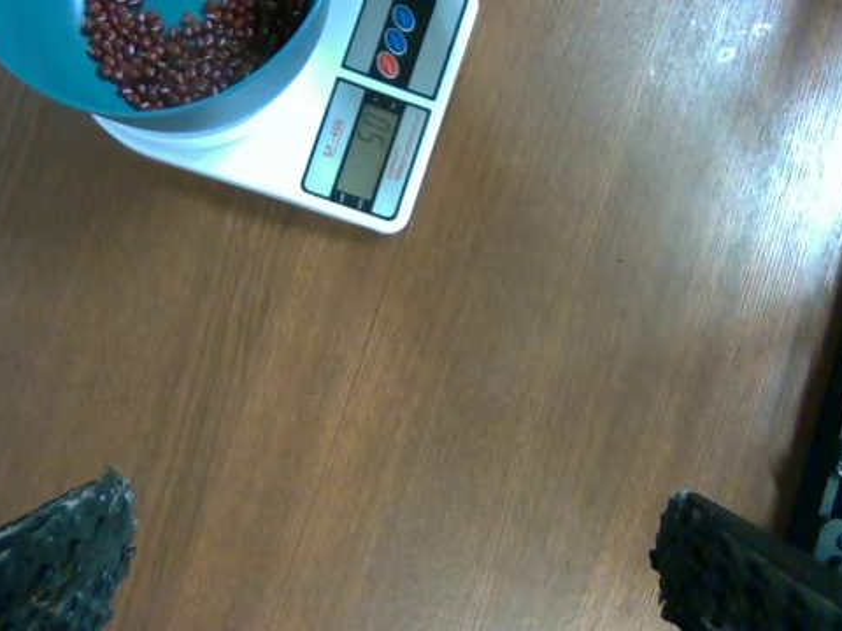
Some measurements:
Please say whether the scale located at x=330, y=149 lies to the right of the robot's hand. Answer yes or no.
no
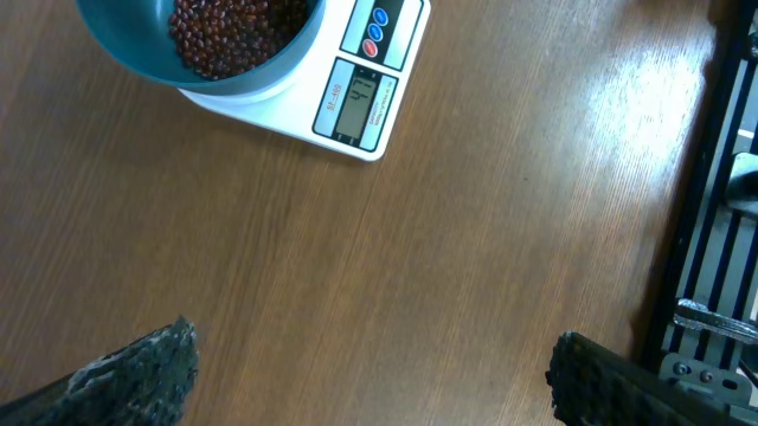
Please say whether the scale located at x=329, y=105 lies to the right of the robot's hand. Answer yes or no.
no
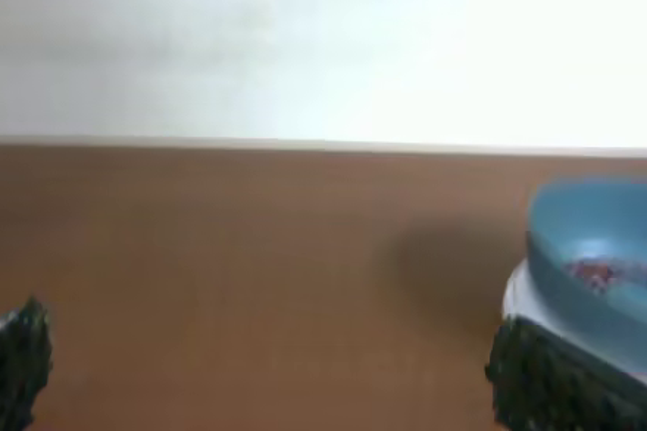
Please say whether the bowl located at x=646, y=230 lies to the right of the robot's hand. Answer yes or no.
yes
